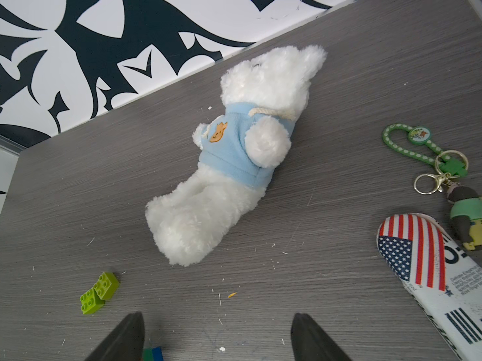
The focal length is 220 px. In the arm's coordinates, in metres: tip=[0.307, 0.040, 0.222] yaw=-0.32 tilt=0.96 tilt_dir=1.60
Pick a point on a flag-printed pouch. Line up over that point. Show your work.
Flag-printed pouch: pixel (449, 292)
Spot straight below the gripper: (298, 310)
Error right in the image ≈ 0.139 m
Error up in the image ≈ 0.017 m
Image right, in the arm's axes = (cos(yaw), sin(yaw)) = (cos(-0.32), sin(-0.32)) = (0.949, -0.315)
Image up, in the arm's axes = (-sin(yaw), cos(yaw)) = (0.315, 0.949)
Move = error right · image right + error up · image up = 0.139 · (0.949, -0.315) + 0.017 · (0.315, 0.949) = (0.137, -0.028) m
New position = tip + move = (0.307, 0.040) + (0.137, -0.028) = (0.444, 0.012) m
Distance to move = √(0.137² + (-0.028)²) = 0.140 m
Lined up already (within 0.02 m)? 0.140 ≥ 0.02, so no
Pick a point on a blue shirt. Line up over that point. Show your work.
Blue shirt: pixel (235, 163)
Spot straight below the gripper: (298, 310)
Error right in the image ≈ -0.041 m
Error up in the image ≈ 0.154 m
Image right, in the arm's axes = (cos(yaw), sin(yaw)) = (cos(-0.32), sin(-0.32)) = (0.949, -0.315)
Image up, in the arm's axes = (-sin(yaw), cos(yaw)) = (0.315, 0.949)
Move = error right · image right + error up · image up = -0.041 · (0.949, -0.315) + 0.154 · (0.315, 0.949) = (0.010, 0.159) m
New position = tip + move = (0.307, 0.040) + (0.010, 0.159) = (0.317, 0.199) m
Distance to move = √(0.010² + 0.159²) = 0.159 m
Lined up already (within 0.02 m)? 0.159 ≥ 0.02, so no
